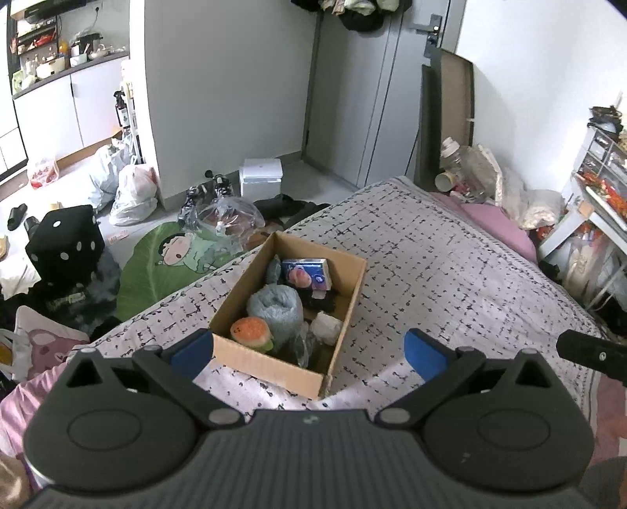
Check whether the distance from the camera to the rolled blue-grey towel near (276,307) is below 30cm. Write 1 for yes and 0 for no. 0
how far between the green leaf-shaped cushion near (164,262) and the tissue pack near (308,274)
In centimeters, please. That's roughly 85.6cm.
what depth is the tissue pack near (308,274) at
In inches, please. That's 17.6in.
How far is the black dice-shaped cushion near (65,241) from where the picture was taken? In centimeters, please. 79.8cm, roughly.
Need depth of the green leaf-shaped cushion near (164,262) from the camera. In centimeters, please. 107.6cm from the camera.
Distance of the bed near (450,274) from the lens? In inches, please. The depth is 21.5in.
